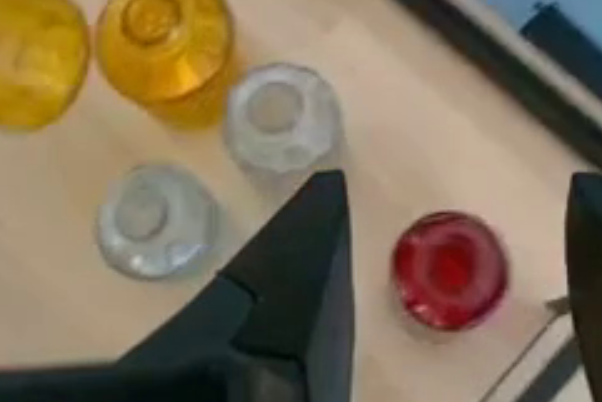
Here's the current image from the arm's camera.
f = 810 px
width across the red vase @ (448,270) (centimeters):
4.8
